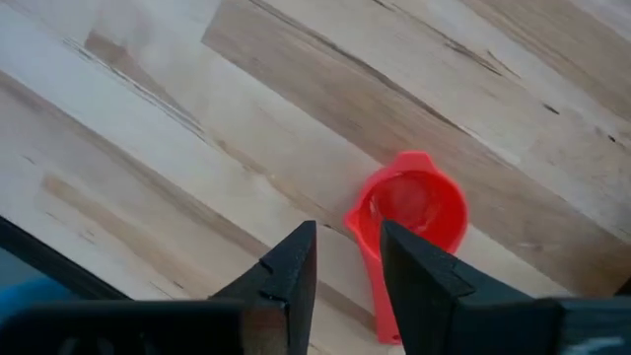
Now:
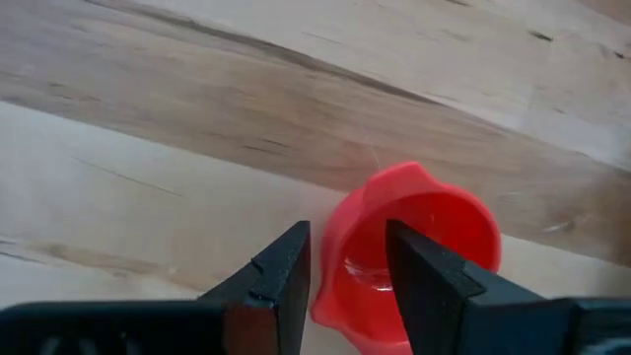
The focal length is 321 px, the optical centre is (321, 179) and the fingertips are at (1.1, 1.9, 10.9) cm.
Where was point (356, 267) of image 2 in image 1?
[375, 209]
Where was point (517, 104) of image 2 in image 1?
[519, 147]
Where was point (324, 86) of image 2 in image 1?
[395, 100]
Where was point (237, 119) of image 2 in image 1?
[338, 104]
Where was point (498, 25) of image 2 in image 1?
[520, 93]
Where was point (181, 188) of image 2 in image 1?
[295, 131]
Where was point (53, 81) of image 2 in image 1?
[254, 57]
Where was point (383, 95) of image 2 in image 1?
[429, 115]
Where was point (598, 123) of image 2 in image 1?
[581, 181]
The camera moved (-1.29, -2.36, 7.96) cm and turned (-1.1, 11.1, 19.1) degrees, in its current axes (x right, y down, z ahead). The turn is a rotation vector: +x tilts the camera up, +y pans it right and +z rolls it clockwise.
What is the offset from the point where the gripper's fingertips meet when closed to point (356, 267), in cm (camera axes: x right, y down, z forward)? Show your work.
Same point in image 1: (375, 209)
Lens distortion: small
Without the rotation = (375, 209) rotated by (1.1, -11.1, -19.1) degrees = (319, 194)
Disparity in y = 194 - 267 = -73 px
Pixels from centre = 194 - 179 = 15 px
Depth = (focal length * move down - pixels from centre * move ahead) / disparity = (321 * (-2.36) - 15 * 7.96) / (-73) = (-757.56 - 119.4) / (-73) = -876.96 / (-73) = 12.0 cm
Right of the camera = (x - centre x) * depth / focal length = (356 - 321) * 12.0 / 321 = 1.3 cm
Down from the camera = (y - centre y) * depth / focal length = (267 - 179) * 12.0 / 321 = 3.3 cm
Offset = (right, down, depth) - fingertips = (1.3, 3.3, 12.0) - (1.1, 1.9, 10.9) = (0.2, 1.4, 1.1) cm
Would the fingertips close on that exact spot? maybe
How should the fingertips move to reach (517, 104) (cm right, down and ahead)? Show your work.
Same point in image 1: (519, 147)
Lens distortion: small
Without the rotation = (519, 147) rotated by (1.1, -11.1, -19.1) degrees = (423, 96)
Disparity in x = 423 - 517 = -94 px
Pixels from centre = 423 - 321 = 102 px
Depth = (focal length * move right - pixels from centre * move ahead) / disparity = (321 * (-1.29) - 102 * 7.96) / (-94) = (-414.09 - 811.92) / (-94) = -1226.01 / (-94) = 13.0 cm
Right of the camera = (x - centre x) * depth / focal length = (517 - 321) * 13.0 / 321 = 7.9 cm
Down from the camera = (y - centre y) * depth / focal length = (104 - 179) * 13.0 / 321 = -3.0 cm
Offset = (right, down, depth) - fingertips = (7.9, -3.0, 13.0) - (1.1, 1.9, 10.9) = (6.8, -4.9, 2.1) cm
Would the fingertips close on that exact spot? no
